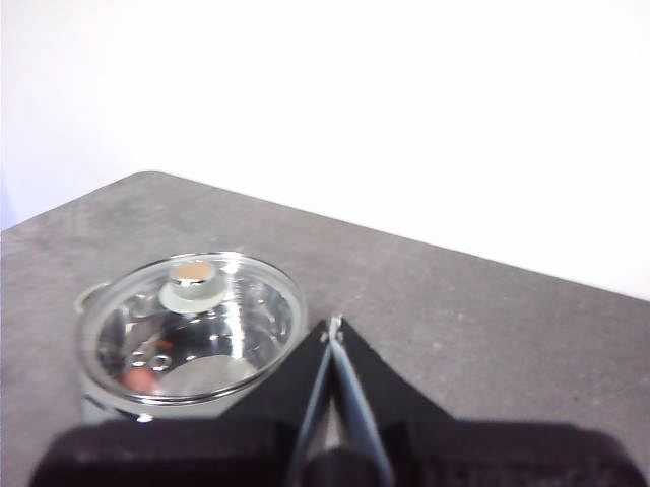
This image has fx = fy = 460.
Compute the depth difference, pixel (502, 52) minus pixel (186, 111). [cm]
-30.2 centimeters
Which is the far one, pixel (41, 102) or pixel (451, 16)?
Pixel (41, 102)
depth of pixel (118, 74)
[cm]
102.3 centimeters
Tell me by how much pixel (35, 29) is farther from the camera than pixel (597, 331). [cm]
34.5 centimeters
